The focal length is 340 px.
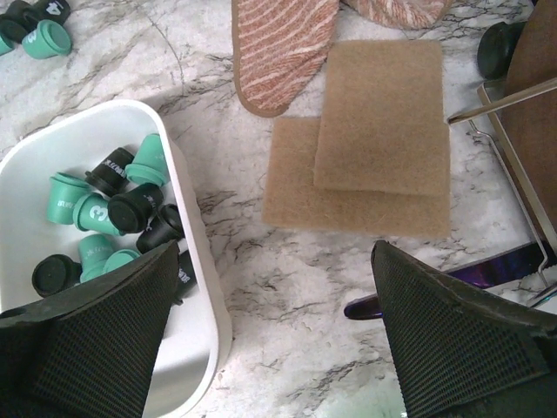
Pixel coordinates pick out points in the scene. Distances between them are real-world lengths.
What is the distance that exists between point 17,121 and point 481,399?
0.486 metres

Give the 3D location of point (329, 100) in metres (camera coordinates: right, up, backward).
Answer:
(0.042, 0.095, -0.295)

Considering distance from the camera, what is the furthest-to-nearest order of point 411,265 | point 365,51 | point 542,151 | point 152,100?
point 152,100
point 365,51
point 542,151
point 411,265

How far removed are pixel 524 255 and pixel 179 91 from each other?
33.9 cm

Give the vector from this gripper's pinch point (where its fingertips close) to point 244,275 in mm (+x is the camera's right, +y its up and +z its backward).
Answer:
(-25, -37, -141)

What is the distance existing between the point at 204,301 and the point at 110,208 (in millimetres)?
122

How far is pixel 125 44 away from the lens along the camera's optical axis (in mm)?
381

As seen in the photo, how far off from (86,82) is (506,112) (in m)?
0.412

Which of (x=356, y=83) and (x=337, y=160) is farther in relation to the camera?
(x=356, y=83)

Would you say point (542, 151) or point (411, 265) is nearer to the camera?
point (411, 265)

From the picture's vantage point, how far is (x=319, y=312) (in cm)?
27.2

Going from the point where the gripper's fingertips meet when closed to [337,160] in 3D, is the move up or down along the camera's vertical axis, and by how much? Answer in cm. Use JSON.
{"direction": "up", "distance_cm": 5.9}

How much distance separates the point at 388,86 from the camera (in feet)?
0.955

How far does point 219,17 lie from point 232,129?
0.445 ft

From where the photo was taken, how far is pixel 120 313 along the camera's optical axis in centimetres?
9.4

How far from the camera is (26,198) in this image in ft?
0.992

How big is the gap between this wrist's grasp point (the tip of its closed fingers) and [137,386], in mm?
69

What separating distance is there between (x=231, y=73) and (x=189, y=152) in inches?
3.61

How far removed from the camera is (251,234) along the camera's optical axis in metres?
0.298

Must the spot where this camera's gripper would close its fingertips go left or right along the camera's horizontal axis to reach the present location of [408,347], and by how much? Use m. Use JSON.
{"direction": "right", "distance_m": 0.046}

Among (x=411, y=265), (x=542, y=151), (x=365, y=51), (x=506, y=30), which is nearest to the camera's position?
(x=411, y=265)

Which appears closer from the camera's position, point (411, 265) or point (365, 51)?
point (411, 265)

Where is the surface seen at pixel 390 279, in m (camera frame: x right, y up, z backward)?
(0.040, -0.025, -0.126)

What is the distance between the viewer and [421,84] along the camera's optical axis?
11.33 inches

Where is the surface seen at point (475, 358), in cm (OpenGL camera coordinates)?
(4.1, -3.1, -7.2)

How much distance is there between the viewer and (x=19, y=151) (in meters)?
0.288

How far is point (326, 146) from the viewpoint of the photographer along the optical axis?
0.281m
